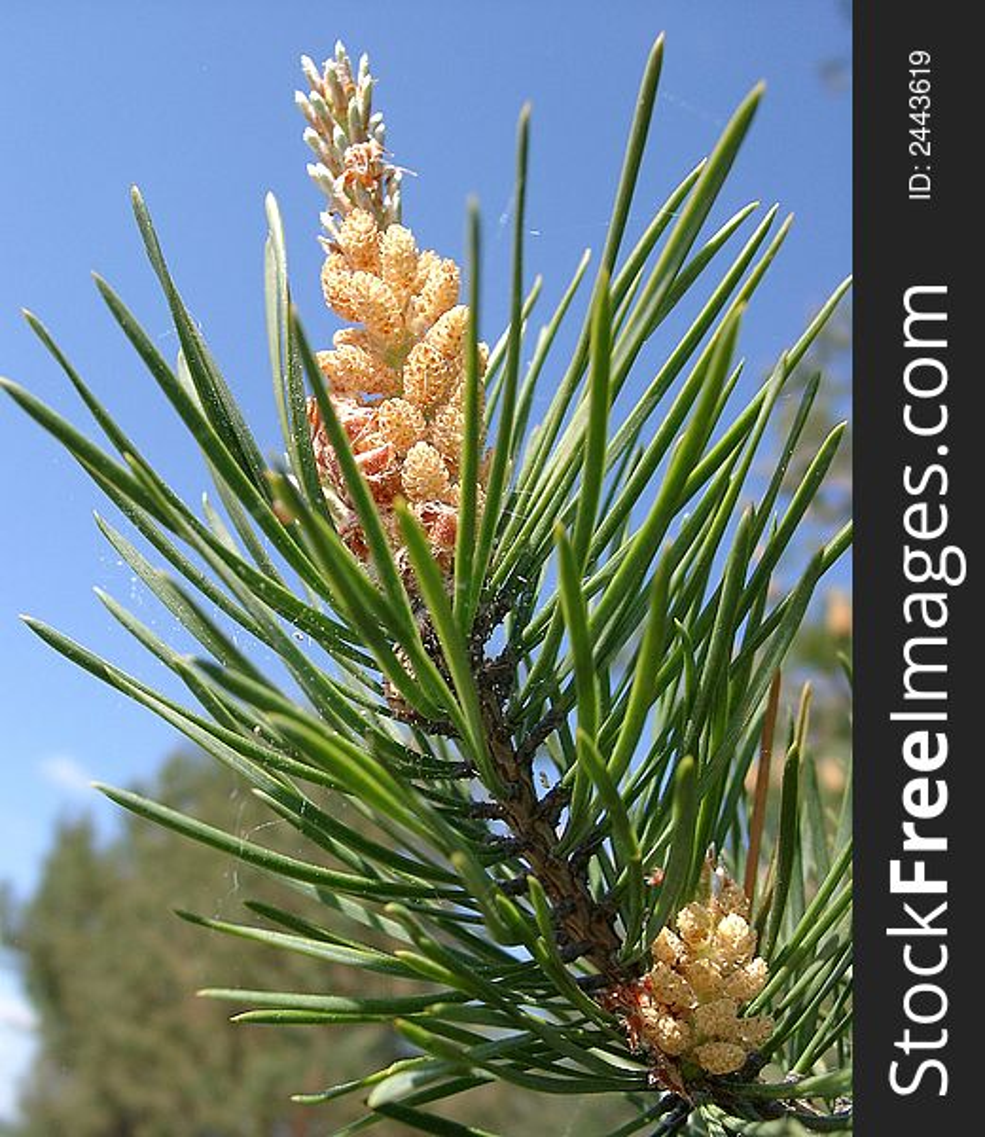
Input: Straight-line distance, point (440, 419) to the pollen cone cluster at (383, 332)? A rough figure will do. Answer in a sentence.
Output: The direct distance between point (440, 419) and the pollen cone cluster at (383, 332) works out to 1cm.
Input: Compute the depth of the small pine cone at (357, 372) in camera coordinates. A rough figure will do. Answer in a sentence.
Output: The depth of the small pine cone at (357, 372) is 18cm.
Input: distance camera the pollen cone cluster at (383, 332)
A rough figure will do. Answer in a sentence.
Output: The estimated depth of the pollen cone cluster at (383, 332) from the camera is 18cm.
